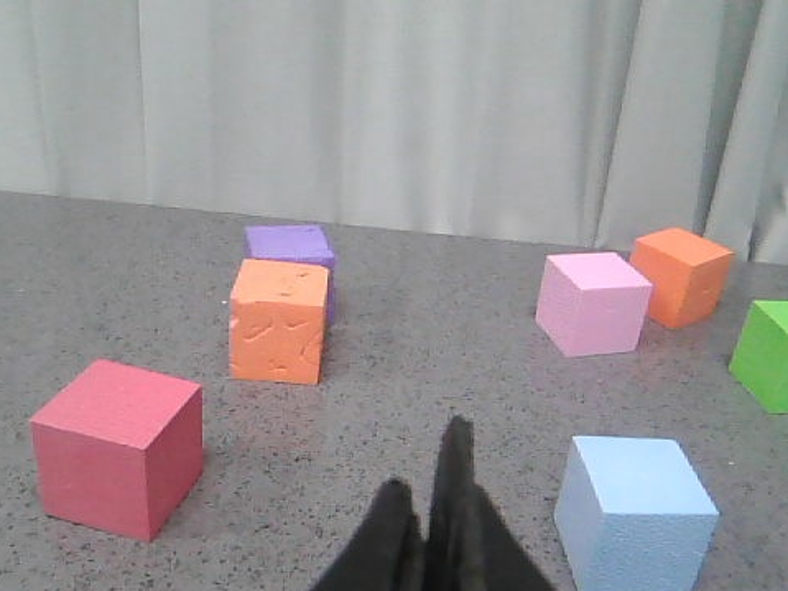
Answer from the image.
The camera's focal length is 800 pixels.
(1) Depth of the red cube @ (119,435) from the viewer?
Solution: 39 cm
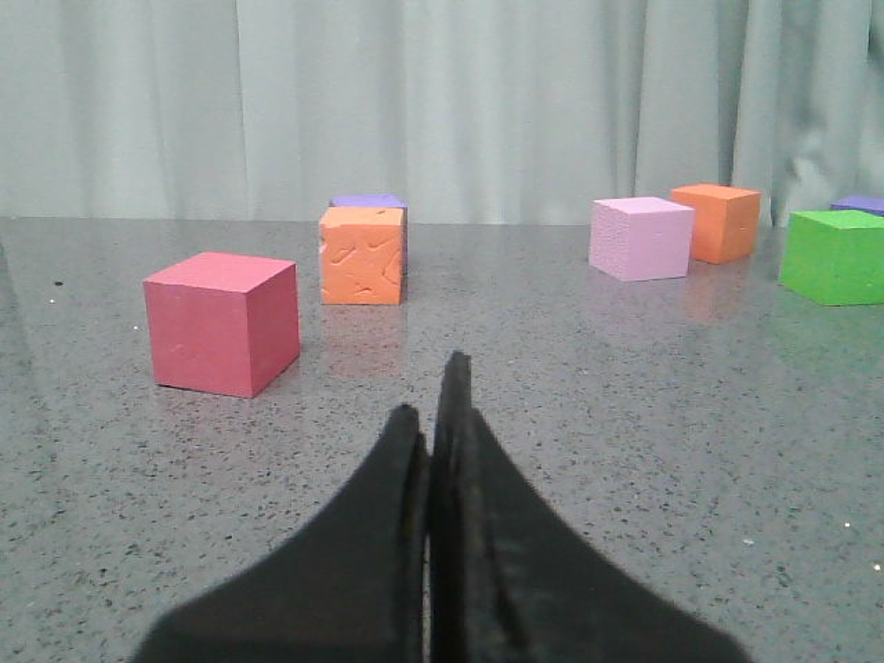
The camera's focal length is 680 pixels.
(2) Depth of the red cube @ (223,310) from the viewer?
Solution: 35 cm
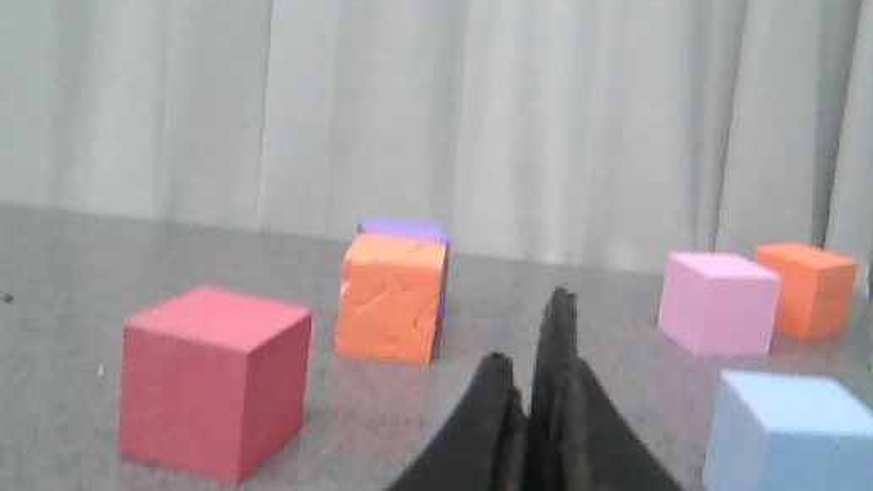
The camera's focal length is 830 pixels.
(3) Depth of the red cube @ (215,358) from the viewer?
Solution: 35 cm
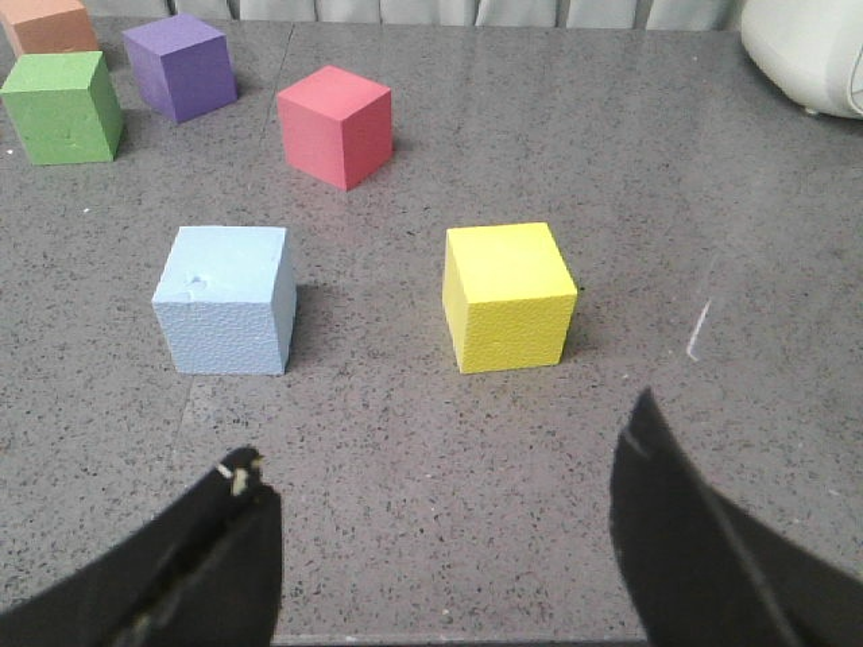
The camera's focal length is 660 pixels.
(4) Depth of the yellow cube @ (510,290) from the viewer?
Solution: 35 cm
